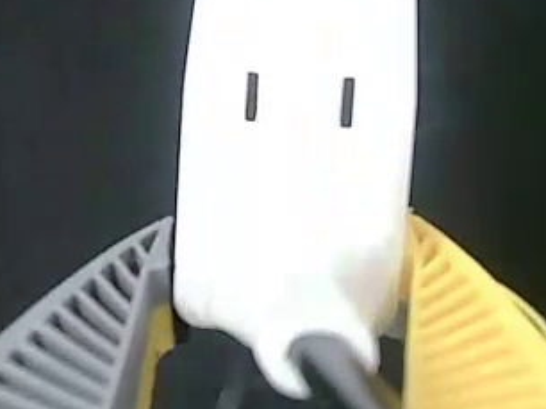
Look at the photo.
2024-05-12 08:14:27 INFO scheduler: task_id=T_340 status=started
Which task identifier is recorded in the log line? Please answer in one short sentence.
The recorded task identifier is T_340.

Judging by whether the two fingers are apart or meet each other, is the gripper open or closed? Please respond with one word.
Open

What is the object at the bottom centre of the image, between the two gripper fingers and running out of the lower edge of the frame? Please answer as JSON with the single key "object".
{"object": "grey cable"}

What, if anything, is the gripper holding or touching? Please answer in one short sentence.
The gripper is holding a white block with two narrow dark slots.

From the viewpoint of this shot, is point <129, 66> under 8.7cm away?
No

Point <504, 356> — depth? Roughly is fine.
10cm

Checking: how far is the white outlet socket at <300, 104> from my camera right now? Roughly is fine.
12cm

